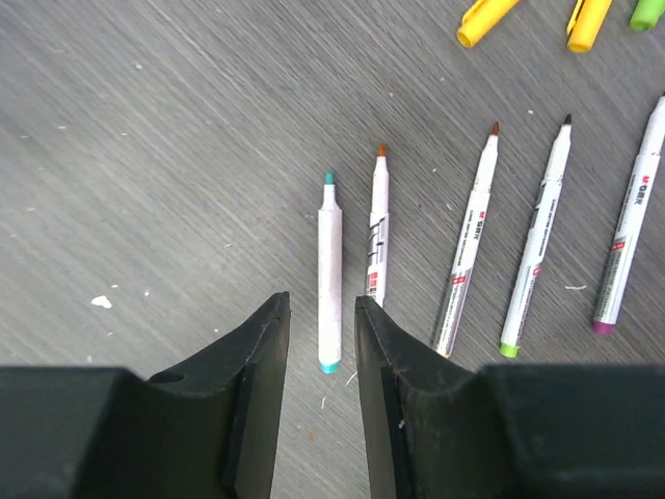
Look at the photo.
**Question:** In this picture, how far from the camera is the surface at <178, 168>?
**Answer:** 21.9 centimeters

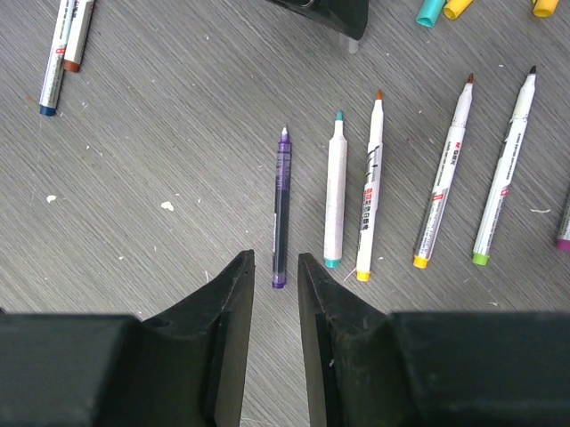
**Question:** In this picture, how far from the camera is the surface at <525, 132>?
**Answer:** 23.4 centimeters

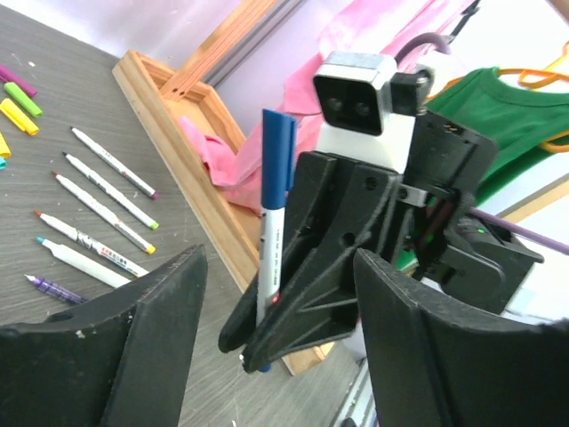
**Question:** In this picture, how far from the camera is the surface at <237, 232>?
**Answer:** 50.7 centimeters

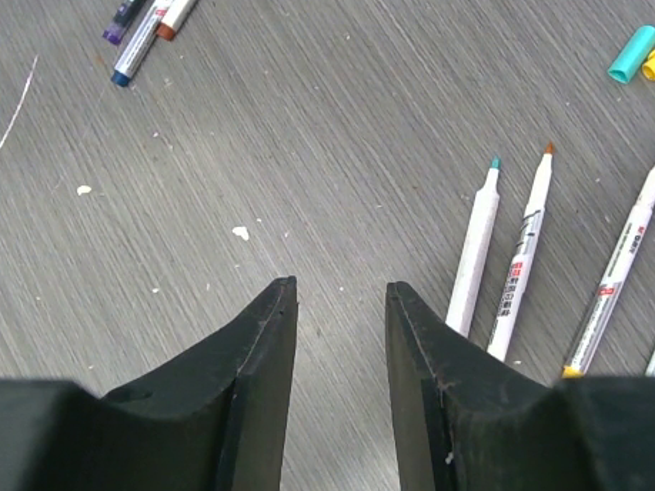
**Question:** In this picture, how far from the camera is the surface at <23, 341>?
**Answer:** 35.3 centimeters

